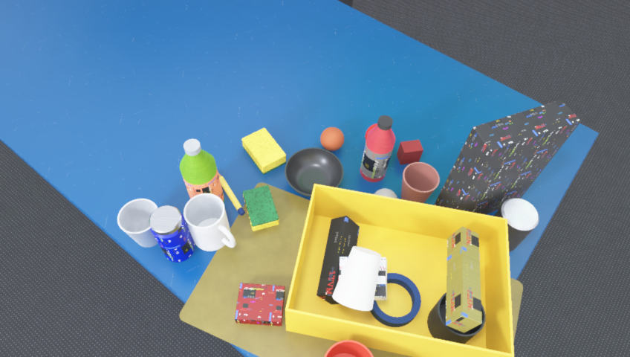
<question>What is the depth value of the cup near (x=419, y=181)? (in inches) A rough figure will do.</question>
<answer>41 inches</answer>
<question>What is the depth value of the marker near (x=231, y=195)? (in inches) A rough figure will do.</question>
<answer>40 inches</answer>
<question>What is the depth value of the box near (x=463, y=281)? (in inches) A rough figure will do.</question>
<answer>31 inches</answer>
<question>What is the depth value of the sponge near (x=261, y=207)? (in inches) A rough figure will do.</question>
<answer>39 inches</answer>
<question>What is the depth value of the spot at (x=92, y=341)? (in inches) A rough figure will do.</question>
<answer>66 inches</answer>
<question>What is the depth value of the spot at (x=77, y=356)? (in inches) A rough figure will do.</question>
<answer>65 inches</answer>
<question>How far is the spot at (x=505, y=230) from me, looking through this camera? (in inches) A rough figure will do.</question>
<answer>34 inches</answer>
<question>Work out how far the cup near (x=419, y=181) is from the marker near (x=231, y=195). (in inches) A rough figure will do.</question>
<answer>17 inches</answer>
